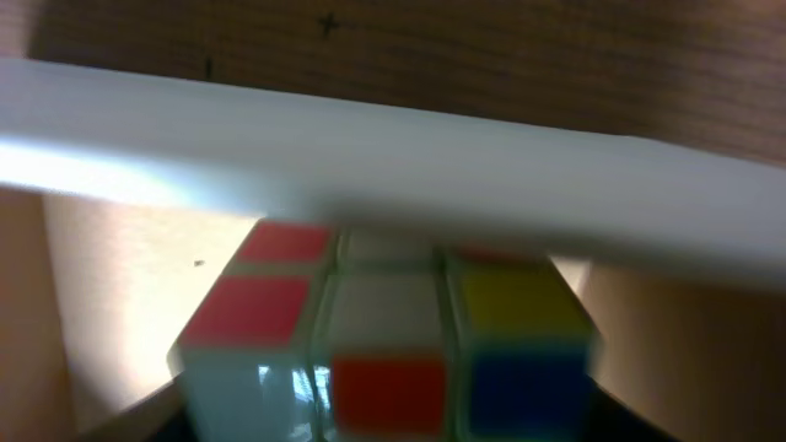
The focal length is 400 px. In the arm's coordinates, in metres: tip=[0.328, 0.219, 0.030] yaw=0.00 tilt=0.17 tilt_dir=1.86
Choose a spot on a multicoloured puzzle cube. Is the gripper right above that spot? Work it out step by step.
Multicoloured puzzle cube: pixel (387, 332)
Where the gripper would land: (395, 288)
Gap right in the image ≈ 0.002 m
Gap up in the image ≈ 0.027 m, after correcting for the viewing angle (in raw pixels, the point is below the landing spot)
Image right, in the arm's axes = (cos(yaw), sin(yaw)) = (cos(0.00), sin(0.00)) = (1.000, 0.000)
Image up, in the arm's axes = (-sin(yaw), cos(yaw)) = (0.000, 1.000)
Move = gap right × image right + gap up × image up = 0.002 × (1.000, 0.000) + 0.027 × (0.000, 1.000) = (0.002, 0.027) m
New position = tip + move = (0.328, 0.219) + (0.002, 0.027) = (0.330, 0.246) m
Length of the move = √(0.002² + 0.027²) = 0.027 m
Lined up (within 0.02 m)? 0.027 ≥ 0.02, so no
